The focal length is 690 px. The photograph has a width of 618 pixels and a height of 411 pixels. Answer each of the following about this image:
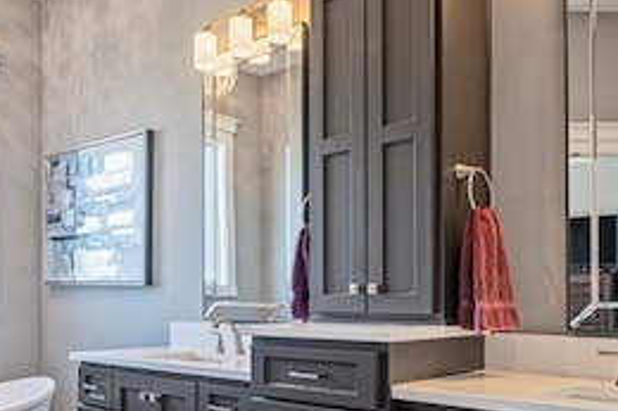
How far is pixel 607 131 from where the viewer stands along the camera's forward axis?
2163 mm

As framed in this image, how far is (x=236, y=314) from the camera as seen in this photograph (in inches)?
120

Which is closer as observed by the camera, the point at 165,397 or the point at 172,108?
the point at 165,397

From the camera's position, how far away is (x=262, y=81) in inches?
121

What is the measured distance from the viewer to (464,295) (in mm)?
2105

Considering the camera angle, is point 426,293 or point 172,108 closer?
point 426,293

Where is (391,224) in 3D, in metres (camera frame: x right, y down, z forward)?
(0.26, 0.07, 2.23)

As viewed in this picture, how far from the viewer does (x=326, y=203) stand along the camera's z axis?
242 centimetres

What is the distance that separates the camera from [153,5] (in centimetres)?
375

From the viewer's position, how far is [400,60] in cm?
225

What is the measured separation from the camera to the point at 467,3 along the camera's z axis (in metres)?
2.30

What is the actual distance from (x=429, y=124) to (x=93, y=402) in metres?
1.81

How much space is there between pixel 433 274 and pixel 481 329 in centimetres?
22

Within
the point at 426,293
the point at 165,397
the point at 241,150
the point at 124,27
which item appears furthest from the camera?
the point at 124,27

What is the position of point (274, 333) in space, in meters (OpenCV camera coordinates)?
(-0.11, 0.40, 2.07)

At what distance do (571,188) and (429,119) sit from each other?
1.62 ft

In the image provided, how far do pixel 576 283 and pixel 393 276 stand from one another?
1.83 ft

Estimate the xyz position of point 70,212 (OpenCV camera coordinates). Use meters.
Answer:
(-1.45, 0.06, 4.10)

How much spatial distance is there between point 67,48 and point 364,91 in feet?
8.66

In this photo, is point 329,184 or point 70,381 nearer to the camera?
point 329,184

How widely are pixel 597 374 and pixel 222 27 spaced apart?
223 centimetres

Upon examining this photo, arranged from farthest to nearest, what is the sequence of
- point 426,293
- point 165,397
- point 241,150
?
point 241,150 → point 165,397 → point 426,293

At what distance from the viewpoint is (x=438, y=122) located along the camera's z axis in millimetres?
2155
